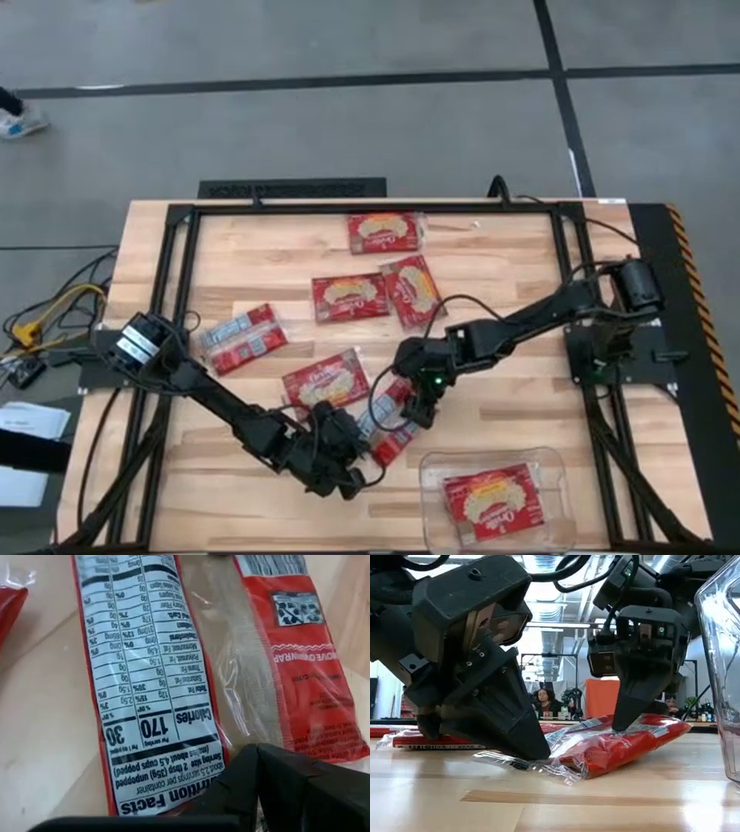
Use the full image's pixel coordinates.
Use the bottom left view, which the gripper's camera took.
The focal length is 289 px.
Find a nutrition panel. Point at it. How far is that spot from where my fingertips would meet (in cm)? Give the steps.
Where the fingertips would meet: at (254, 758), depth ≈ 11.0 cm
Nutrition panel: at (173, 788), depth ≈ 10.7 cm
Ahead = object depth - fingertip depth = 10.7 - 11.0 = -0.3 cm
Right of the fingertips ≈ -3.0 cm
Down from the fingertips ≈ 1.1 cm
Total distance = √(ahead² + right² + down²) = √((-0.3)² + (-3.0)² + 1.1²) = 3.2 cm
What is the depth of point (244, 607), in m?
0.14
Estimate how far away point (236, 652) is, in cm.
13.5
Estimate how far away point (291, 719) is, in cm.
12.9
